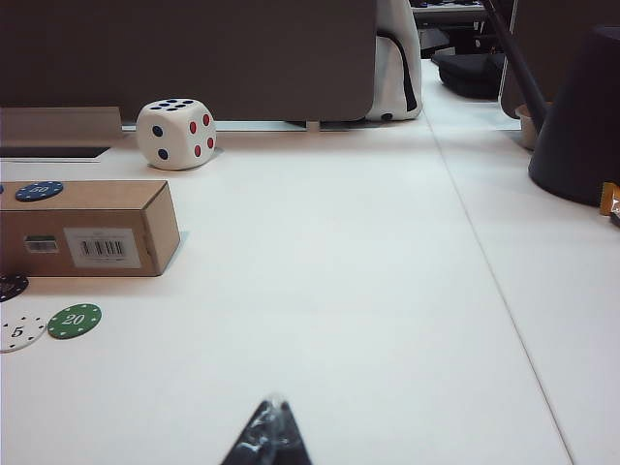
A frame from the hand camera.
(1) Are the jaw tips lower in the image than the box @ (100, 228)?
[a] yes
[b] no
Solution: [a] yes
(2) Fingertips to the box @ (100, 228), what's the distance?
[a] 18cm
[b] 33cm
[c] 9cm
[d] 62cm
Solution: [b] 33cm
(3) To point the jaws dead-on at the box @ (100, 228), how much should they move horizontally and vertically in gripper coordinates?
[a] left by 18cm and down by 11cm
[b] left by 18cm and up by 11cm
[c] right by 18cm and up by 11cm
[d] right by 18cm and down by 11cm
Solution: [a] left by 18cm and down by 11cm
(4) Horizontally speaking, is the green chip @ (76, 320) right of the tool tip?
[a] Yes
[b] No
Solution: [b] No
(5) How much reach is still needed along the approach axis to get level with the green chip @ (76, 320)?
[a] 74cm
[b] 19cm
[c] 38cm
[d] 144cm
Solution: [b] 19cm
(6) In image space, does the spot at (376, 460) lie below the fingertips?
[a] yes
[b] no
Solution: [a] yes
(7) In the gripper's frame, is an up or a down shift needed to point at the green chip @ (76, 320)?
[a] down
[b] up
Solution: [a] down
